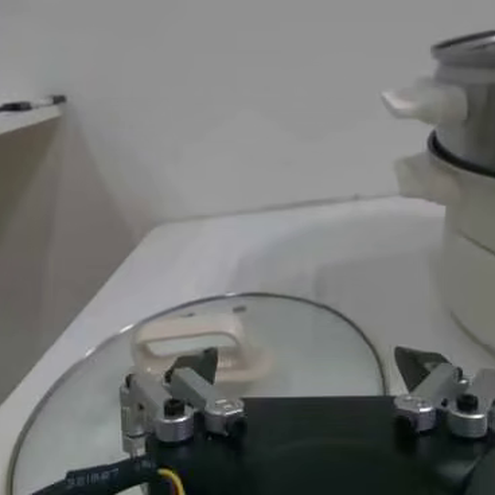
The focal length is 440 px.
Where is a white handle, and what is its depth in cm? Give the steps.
Position in the image: (431, 102)
Opposite edges: (384, 101), (466, 101)
Span in pixels = 466 - 384 = 82 px
Physical span ≈ 5.7 cm
Depth = focal length · physical span / span in pixels = 440 · 5.7 / 82 = 30.6 cm
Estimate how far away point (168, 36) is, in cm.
61.0
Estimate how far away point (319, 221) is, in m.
0.634
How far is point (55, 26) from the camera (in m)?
0.616
